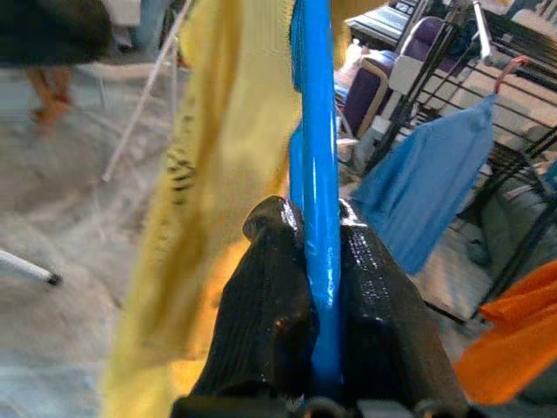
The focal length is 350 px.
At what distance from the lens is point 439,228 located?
0.795 meters

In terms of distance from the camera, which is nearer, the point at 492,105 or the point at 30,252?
the point at 492,105

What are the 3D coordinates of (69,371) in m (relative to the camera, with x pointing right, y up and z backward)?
(-0.474, -0.377, -0.799)

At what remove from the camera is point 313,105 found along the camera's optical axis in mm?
77

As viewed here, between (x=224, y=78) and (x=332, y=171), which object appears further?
(x=224, y=78)

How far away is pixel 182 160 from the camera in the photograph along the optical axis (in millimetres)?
223

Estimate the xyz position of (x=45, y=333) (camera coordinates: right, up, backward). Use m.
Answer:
(-0.552, -0.304, -0.837)

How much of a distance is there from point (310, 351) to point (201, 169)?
0.550 feet

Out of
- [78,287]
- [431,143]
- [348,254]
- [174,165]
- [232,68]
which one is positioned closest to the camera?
[348,254]

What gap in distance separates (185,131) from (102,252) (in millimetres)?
944

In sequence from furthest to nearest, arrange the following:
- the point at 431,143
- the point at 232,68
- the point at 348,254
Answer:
the point at 431,143 → the point at 232,68 → the point at 348,254

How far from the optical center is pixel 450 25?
44.76 inches

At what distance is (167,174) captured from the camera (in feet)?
0.765

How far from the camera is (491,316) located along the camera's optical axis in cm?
81.9

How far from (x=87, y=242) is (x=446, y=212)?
972 mm

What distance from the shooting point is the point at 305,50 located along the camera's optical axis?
0.267 ft

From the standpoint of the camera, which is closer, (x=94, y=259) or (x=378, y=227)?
(x=378, y=227)

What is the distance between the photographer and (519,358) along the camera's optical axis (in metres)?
0.699

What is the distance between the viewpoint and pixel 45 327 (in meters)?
0.844

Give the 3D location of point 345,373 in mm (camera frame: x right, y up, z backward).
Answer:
(12, -30, -62)

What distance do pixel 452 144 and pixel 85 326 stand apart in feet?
3.061

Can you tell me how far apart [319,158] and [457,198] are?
79.3 centimetres

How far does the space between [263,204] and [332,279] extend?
31 millimetres
